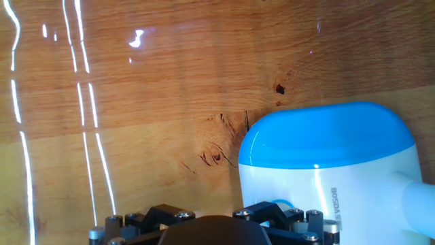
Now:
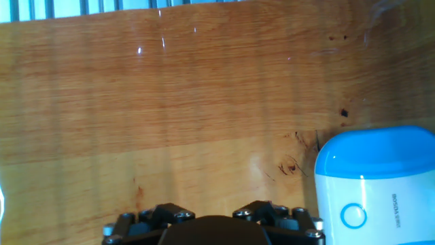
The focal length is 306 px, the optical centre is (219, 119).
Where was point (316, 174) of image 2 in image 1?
[240, 164]
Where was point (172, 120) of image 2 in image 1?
[70, 103]
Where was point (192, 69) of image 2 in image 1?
[93, 42]
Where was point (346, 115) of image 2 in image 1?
[282, 92]
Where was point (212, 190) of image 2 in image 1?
[118, 186]
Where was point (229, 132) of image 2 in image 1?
[139, 116]
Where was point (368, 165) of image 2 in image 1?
[302, 152]
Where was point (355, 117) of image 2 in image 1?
[293, 94]
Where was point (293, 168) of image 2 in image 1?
[218, 157]
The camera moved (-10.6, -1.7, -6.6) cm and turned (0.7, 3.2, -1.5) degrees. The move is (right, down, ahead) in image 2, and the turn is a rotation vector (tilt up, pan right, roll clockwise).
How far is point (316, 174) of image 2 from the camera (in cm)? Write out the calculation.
Same point in image 1: (240, 164)
Lens distortion: small
Without the rotation = (240, 164) rotated by (-0.7, -3.2, 1.5) degrees = (222, 168)
Shift in x = 222 − 316 = -94 px
Pixels from centre = 222 − 219 = 3 px
Depth = (focal length × move right − pixels from centre × move ahead) ÷ shift = (306 × (-10.6) − 3 × (-6.6)) ÷ (-94) = (-3243.6 − (-19.8)) ÷ (-94) = -3223.8 ÷ (-94) = 34.3 cm
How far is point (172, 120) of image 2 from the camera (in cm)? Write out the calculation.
Same point in image 1: (70, 103)
Lens distortion: small
Without the rotation = (70, 103) rotated by (-0.7, -3.2, 1.5) degrees = (49, 102)
Shift in x = 49 − 172 = -123 px
Pixels from centre = 49 − 219 = -170 px
Depth = (focal length × move right − pixels from centre × move ahead) ÷ shift = (306 × (-10.6) − (-170) × (-6.6)) ÷ (-123) = (-3243.6 − 1122) ÷ (-123) = -4365.6 ÷ (-123) = 35.5 cm
